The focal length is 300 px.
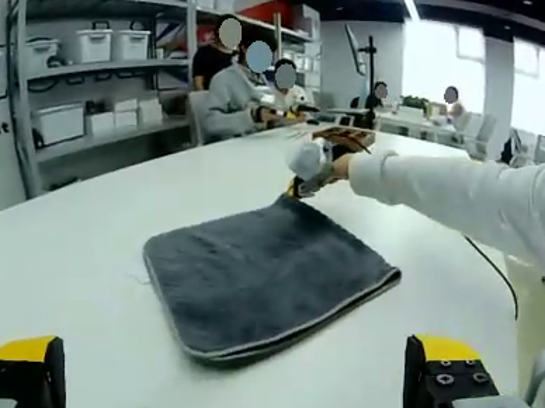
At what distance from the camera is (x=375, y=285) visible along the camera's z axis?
420 mm

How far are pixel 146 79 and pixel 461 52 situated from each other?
5813 millimetres

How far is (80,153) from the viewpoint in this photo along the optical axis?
2229 mm

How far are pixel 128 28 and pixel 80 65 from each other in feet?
3.820

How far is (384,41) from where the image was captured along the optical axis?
543.3 cm

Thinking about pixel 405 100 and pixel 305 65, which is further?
pixel 305 65

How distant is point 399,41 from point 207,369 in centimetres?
678.0

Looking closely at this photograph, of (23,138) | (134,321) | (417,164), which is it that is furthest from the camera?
(23,138)

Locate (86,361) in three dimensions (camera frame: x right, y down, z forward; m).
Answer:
(-0.214, 0.189, 0.264)

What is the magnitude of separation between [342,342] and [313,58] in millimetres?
5171

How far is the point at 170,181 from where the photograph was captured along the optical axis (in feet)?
2.814

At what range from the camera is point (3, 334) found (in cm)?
25.6

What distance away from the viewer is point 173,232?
547 mm

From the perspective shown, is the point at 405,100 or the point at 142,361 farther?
the point at 405,100

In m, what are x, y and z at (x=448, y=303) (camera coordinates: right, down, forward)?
(0.289, 0.154, 0.397)

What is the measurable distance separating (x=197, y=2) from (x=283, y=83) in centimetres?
115.6

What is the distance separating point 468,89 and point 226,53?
5269 millimetres

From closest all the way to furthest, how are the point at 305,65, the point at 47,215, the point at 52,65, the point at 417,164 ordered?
1. the point at 417,164
2. the point at 47,215
3. the point at 52,65
4. the point at 305,65

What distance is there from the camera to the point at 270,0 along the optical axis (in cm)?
415.8

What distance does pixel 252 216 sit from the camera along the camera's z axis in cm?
63.0

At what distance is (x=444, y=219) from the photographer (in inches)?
15.49

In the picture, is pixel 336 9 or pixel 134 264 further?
pixel 336 9

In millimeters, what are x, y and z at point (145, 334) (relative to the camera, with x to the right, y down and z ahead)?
(-157, 166, 325)
